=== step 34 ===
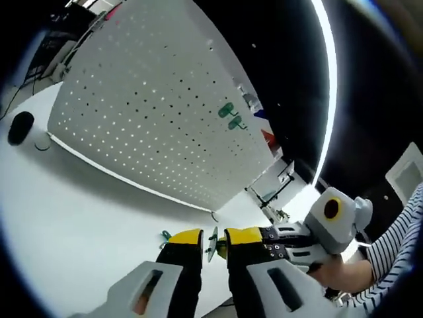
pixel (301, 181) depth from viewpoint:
471.3 cm
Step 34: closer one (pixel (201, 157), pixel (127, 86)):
pixel (127, 86)
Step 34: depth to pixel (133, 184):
34.6 cm
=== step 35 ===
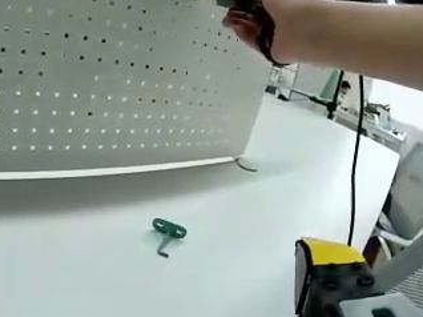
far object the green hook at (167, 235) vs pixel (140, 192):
pixel (140, 192)
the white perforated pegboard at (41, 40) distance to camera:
26.4 cm
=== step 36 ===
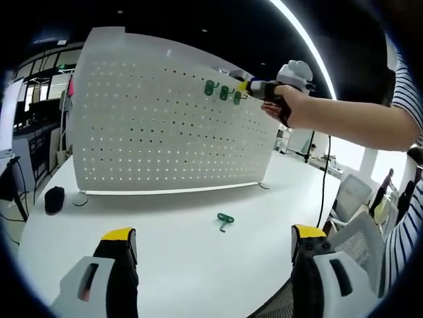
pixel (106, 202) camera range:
27.4 cm
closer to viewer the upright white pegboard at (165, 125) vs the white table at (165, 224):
the white table
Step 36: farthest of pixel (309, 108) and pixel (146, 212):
pixel (146, 212)
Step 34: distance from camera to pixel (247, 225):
89.2 cm
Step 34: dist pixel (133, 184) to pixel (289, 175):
224.8 cm
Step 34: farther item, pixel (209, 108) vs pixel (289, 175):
pixel (289, 175)
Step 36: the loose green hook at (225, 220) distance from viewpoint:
33.3 cm
